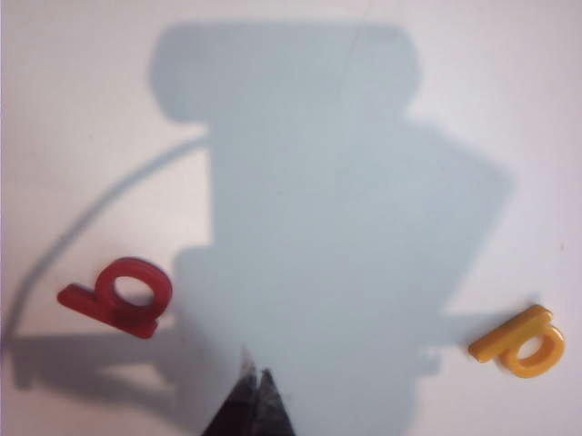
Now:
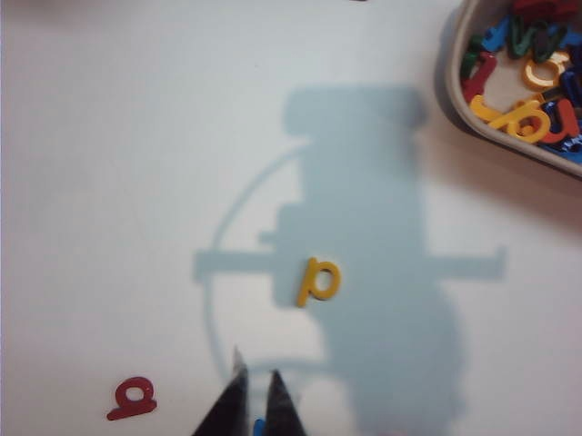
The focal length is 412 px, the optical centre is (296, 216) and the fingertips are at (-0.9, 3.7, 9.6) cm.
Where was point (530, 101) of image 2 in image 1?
out of view
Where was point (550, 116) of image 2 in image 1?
out of view
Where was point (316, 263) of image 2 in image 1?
[545, 325]
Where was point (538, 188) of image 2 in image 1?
out of view
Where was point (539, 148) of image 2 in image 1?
out of view
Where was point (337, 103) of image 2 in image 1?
out of view
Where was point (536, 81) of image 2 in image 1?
out of view
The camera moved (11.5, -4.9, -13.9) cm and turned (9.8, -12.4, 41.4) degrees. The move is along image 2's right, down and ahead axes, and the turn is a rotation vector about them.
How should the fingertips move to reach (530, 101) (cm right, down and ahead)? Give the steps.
In image 1: out of view, so can't triangulate
Estimated depth ≈ 24.4 cm
Right of the camera = (x − centre x) × depth / focal length = (530 − 296) × 24.4 / 412 = 13.9 cm
Down from the camera = (y − centre y) × depth / focal length = (101 − 216) × 24.4 / 412 = -6.8 cm
Offset = (right, down, depth) − fingertips = (13.9, -6.8, 24.4) − (-0.9, 3.7, 9.6) = (14.8, -10.5, 14.8) cm
Between the fingers? no
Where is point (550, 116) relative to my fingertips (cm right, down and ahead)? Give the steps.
In image 1: out of view, so can't triangulate
Estimated depth ≈ 24.4 cm
Right of the camera = (x − centre x) × depth / focal length = (550 − 296) × 24.4 / 412 = 15.0 cm
Down from the camera = (y − centre y) × depth / focal length = (116 − 216) × 24.4 / 412 = -5.9 cm
Offset = (right, down, depth) − fingertips = (15.0, -5.9, 24.4) − (-0.9, 3.7, 9.6) = (15.9, -9.6, 14.8) cm
Between the fingers? no
